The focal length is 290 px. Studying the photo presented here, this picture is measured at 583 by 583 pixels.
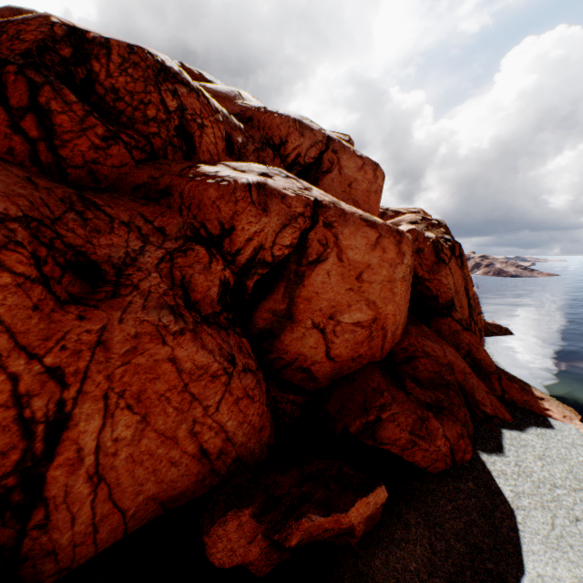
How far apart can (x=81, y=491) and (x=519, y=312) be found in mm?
68044

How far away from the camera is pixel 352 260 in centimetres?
1736

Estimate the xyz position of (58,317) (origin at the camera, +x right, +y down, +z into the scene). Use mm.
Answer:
(-6843, 763, 8570)

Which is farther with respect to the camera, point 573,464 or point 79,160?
point 573,464

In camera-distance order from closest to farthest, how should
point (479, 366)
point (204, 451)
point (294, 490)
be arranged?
1. point (294, 490)
2. point (204, 451)
3. point (479, 366)

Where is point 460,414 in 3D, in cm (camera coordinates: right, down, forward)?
(884, 645, 1524)

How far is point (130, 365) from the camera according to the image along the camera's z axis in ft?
31.5

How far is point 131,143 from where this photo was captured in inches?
571

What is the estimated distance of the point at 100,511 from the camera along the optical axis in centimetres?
888

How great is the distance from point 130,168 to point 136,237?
5.33 meters

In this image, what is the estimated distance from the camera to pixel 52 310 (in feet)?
27.8

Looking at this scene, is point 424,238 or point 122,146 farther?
point 424,238

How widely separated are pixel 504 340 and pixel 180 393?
142 ft

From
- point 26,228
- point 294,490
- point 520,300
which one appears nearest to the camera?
point 26,228

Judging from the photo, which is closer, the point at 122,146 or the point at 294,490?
the point at 294,490

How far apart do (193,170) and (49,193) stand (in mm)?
6711

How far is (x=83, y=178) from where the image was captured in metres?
13.6

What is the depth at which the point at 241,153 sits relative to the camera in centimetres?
2269

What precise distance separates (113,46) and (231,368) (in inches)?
661

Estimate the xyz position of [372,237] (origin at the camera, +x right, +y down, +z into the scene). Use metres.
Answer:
(5.03, -3.38, 18.20)

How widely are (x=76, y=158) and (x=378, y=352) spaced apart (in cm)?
1888

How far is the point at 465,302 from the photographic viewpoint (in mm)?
28391

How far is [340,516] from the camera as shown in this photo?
8.48 meters
